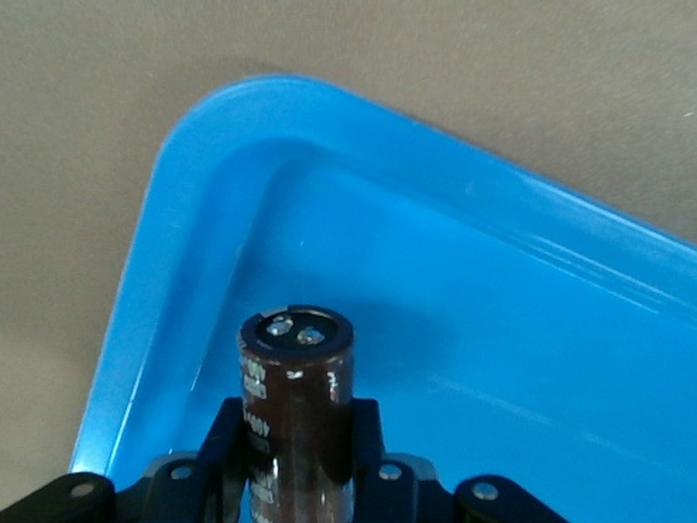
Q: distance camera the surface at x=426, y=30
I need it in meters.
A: approximately 0.142 meters
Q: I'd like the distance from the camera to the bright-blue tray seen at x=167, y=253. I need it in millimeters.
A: approximately 140 millimeters
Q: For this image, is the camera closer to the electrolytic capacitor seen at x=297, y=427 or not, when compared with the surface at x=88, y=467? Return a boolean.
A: true
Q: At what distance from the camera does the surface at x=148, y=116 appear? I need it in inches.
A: approximately 6.3 inches
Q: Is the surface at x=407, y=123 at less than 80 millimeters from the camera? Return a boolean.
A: false
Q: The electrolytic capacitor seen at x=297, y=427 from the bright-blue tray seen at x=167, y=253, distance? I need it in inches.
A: approximately 2.2 inches
